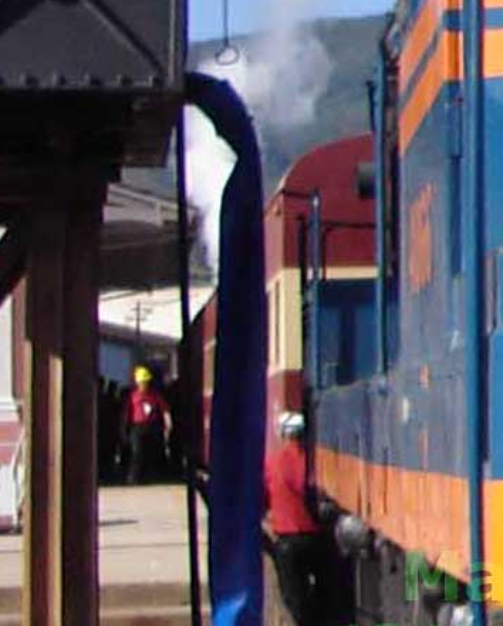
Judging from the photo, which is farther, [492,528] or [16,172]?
[16,172]

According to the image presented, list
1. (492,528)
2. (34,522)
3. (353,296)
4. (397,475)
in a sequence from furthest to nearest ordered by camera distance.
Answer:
(353,296), (34,522), (397,475), (492,528)

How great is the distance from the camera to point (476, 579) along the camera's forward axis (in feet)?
22.1

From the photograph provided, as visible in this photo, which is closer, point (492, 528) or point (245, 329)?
point (492, 528)

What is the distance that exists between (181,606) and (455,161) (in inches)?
457

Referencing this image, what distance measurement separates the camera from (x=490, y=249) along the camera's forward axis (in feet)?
25.4

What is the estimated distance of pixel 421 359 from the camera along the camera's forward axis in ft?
31.3

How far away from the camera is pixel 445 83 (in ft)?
29.3

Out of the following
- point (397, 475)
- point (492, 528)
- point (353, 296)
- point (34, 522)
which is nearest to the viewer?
point (492, 528)

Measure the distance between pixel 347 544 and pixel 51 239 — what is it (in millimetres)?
2537

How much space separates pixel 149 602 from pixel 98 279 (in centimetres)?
699

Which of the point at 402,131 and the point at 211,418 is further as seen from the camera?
the point at 211,418

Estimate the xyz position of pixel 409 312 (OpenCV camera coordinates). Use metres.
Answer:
(0.54, 0.00, 10.49)

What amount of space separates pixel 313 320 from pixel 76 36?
7329 mm

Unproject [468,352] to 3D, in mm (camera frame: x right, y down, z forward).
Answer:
(487, 88, 6932)

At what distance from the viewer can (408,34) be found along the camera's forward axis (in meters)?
11.1

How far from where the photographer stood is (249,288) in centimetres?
1372

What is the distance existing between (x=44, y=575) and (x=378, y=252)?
2046 millimetres

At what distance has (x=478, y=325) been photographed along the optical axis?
22.6 ft

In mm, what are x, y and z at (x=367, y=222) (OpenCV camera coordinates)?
(756, -589, 20150)

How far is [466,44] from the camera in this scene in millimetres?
7374

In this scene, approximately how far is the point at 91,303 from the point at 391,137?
165cm

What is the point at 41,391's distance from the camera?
13.0 m
